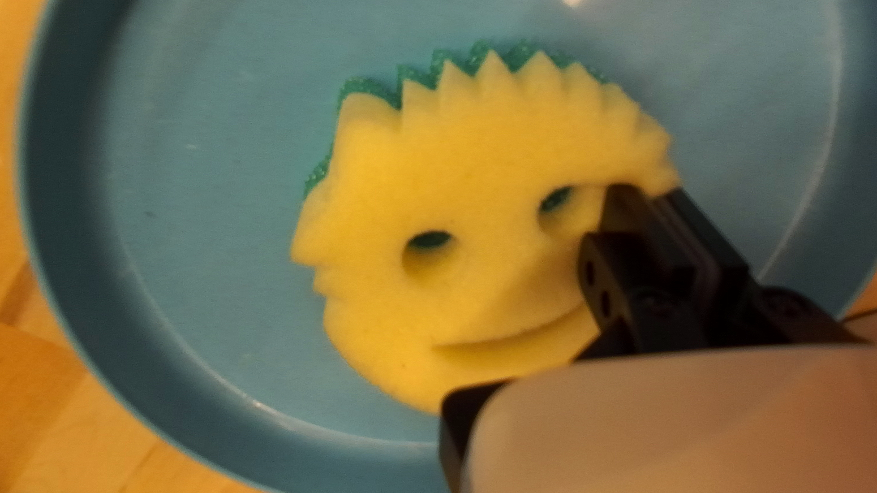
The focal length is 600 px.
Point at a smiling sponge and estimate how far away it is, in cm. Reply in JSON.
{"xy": [467, 173], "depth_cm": 14.3}
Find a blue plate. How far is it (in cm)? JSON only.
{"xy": [768, 38], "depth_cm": 16.9}
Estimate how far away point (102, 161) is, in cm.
16.7
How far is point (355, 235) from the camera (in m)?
0.149
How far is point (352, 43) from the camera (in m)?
0.159
